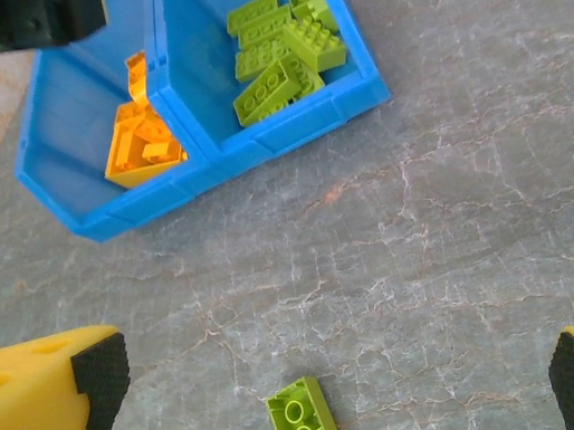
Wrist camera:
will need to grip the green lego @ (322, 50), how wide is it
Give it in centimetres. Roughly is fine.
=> 4 cm
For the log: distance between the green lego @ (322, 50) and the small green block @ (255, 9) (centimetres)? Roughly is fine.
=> 14 cm
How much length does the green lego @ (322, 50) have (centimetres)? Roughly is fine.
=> 7 cm
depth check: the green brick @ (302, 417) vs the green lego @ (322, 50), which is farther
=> the green lego
